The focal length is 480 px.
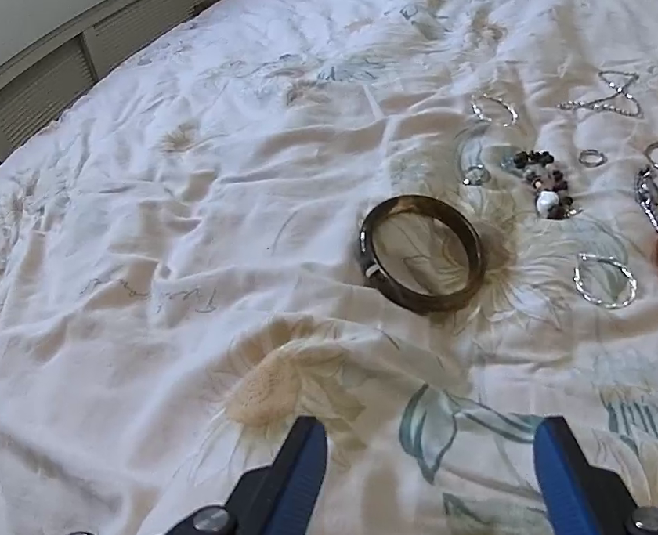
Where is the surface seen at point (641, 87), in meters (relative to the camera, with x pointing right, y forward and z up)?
(0.312, 0.397, 0.197)

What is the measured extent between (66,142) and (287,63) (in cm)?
33.3

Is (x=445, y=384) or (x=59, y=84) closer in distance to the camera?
(x=445, y=384)

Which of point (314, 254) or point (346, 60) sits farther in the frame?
point (346, 60)

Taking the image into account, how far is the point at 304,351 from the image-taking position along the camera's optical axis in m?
0.21

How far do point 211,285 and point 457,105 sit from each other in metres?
0.25

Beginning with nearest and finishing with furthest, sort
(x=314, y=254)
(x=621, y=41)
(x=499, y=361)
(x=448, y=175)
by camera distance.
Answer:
(x=499, y=361)
(x=314, y=254)
(x=448, y=175)
(x=621, y=41)

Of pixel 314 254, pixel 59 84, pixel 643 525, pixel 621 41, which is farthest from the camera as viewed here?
pixel 59 84

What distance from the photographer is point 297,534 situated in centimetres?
8.8

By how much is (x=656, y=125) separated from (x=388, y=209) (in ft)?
0.94

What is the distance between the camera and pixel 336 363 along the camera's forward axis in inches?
8.25

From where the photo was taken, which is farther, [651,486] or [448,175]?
[448,175]

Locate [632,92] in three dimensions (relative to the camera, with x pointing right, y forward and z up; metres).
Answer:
(0.295, 0.392, 0.186)

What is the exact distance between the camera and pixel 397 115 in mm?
402

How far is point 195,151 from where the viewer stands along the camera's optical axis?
446 millimetres

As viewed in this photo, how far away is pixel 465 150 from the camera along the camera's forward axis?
1.134 ft

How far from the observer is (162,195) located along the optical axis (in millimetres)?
394

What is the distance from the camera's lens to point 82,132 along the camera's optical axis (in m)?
0.61

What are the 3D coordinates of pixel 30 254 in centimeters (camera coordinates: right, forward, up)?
(-28.3, 38.9, 1.6)

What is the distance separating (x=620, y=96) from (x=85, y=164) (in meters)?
0.57

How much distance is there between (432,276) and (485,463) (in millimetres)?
116

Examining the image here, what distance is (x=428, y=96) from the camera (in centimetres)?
40.9

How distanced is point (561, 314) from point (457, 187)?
0.410 ft
